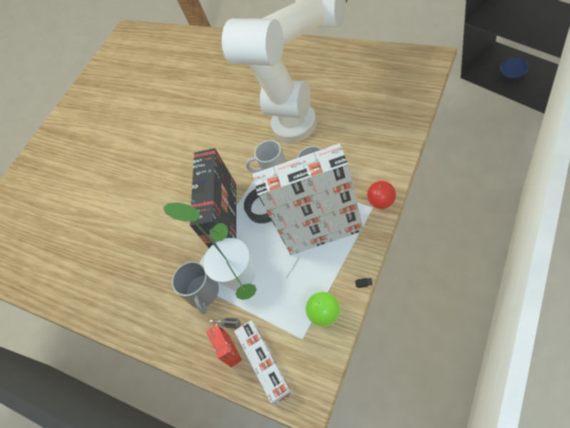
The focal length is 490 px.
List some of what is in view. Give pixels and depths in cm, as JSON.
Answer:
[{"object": "screwdriver", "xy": [229, 322], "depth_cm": 117.0}, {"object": "box", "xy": [311, 199], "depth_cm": 106.3}]

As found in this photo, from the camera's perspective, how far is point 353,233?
1226mm

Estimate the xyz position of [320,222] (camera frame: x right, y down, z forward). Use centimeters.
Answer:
(8.5, 2.1, 115.1)

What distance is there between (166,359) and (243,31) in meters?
0.792

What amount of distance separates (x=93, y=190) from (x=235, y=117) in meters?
0.503

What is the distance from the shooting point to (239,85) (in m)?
1.617

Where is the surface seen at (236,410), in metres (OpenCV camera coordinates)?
(-0.178, 0.717, 1.784)

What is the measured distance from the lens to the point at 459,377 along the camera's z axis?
1655 mm

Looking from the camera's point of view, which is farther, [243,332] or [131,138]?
[131,138]

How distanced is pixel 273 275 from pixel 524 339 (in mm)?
713

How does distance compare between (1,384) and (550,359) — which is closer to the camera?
(1,384)

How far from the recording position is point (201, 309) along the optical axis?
1.164 m

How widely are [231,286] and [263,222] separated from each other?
0.213 meters

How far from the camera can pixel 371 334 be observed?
180.4 cm

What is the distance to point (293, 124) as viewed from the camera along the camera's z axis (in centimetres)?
140.3

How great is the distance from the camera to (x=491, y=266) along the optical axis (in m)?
1.821

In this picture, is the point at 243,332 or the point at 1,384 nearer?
the point at 1,384

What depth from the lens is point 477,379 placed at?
1.639 m
